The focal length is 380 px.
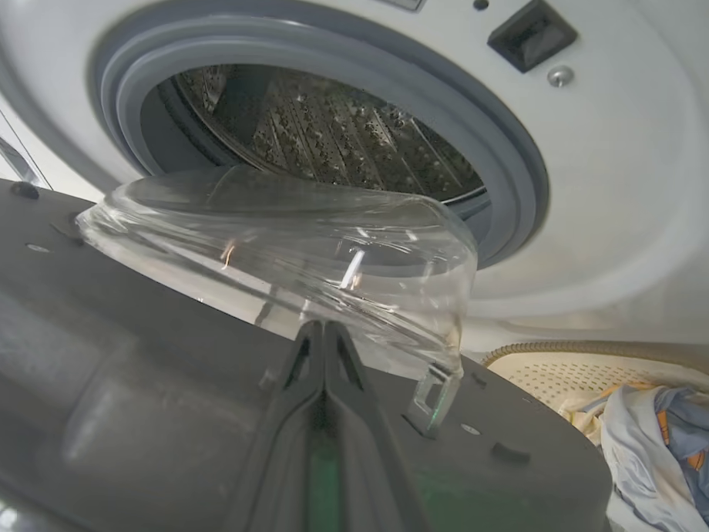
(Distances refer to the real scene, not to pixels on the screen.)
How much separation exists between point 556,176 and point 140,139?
0.26 m

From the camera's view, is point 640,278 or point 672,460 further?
point 672,460

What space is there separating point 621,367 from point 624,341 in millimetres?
47

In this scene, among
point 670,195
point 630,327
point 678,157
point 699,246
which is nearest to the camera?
point 678,157

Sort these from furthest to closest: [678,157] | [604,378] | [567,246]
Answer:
[604,378], [567,246], [678,157]

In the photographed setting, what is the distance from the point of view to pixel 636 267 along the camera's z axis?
9.68 inches

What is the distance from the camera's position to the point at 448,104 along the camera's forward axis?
0.504 feet

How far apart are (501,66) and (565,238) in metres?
0.14

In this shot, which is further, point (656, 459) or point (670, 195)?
point (656, 459)

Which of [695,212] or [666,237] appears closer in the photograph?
[695,212]

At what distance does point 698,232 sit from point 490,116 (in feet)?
0.38

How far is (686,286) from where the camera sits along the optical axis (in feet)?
0.79

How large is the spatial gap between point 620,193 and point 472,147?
0.07 meters

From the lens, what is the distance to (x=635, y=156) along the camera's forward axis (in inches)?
6.16

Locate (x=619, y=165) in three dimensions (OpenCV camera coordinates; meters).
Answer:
(0.107, -0.041, 0.164)

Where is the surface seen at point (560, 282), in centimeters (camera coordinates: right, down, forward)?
(16.0, 1.4, 31.5)

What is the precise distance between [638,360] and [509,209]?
27.1cm

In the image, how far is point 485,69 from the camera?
0.451ft

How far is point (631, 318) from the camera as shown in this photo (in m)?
0.32

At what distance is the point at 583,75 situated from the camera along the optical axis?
0.13 meters

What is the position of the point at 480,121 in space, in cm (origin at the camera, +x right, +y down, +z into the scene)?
(5.0, -5.8, 16.0)

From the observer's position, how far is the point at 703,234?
185 mm

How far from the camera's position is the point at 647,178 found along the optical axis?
0.17m
